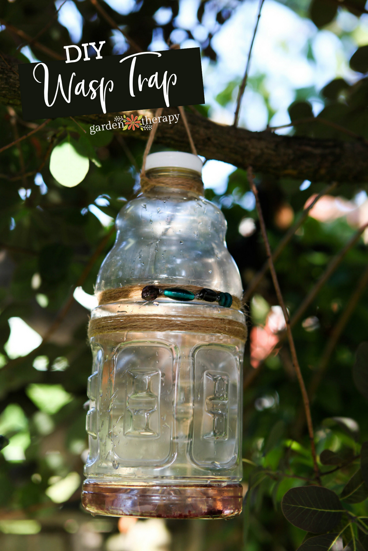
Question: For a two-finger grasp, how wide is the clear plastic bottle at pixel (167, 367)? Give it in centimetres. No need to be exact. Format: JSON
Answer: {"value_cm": 11}

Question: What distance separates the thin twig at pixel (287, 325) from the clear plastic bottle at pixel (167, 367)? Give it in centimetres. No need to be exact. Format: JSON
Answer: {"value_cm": 10}

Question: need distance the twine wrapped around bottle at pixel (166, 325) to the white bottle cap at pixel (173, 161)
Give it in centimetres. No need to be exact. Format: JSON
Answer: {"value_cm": 13}

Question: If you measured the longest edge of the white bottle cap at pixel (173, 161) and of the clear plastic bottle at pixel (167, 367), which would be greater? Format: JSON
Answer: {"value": "clear plastic bottle"}

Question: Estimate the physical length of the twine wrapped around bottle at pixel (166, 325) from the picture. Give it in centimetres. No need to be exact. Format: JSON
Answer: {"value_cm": 11}

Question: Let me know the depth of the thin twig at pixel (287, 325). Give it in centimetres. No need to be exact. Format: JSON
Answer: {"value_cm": 59}

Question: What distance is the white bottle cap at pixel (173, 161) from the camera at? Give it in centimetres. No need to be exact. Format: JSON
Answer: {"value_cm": 57}

